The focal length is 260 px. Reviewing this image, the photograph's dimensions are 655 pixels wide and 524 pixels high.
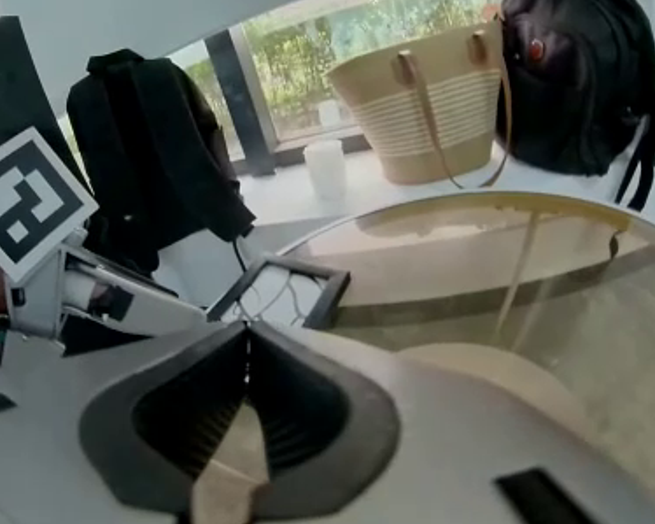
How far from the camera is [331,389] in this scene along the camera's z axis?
0.08m

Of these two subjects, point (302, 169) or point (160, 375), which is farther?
point (302, 169)

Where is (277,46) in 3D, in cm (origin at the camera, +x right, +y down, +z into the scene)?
(-9.7, -53.3, 51.3)

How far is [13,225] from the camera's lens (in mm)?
70

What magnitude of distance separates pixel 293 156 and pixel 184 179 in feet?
1.11

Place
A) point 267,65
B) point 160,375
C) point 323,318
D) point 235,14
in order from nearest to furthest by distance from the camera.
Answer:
point 160,375, point 323,318, point 235,14, point 267,65

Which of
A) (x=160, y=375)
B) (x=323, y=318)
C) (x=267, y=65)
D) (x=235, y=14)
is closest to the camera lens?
(x=160, y=375)

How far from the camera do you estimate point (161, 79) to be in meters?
0.29

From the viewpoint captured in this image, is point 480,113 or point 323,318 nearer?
point 323,318

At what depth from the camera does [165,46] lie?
35.2 centimetres

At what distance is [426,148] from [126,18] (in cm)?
71.8

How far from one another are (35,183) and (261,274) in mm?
228

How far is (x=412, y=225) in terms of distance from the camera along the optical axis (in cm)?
35.1

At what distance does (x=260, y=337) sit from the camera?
9.8cm

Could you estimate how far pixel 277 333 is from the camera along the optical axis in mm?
99

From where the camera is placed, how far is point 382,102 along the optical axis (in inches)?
15.72

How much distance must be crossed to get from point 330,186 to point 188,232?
0.31 m

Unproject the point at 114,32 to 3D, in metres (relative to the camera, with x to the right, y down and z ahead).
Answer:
(-0.477, -0.522, 0.326)

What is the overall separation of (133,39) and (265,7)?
1.062 feet

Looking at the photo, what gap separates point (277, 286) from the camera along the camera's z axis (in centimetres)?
27.8

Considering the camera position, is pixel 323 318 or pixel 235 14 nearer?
pixel 323 318

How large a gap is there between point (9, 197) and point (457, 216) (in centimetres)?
42.9

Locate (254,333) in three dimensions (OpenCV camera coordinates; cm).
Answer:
(-2.6, 2.8, 10.1)
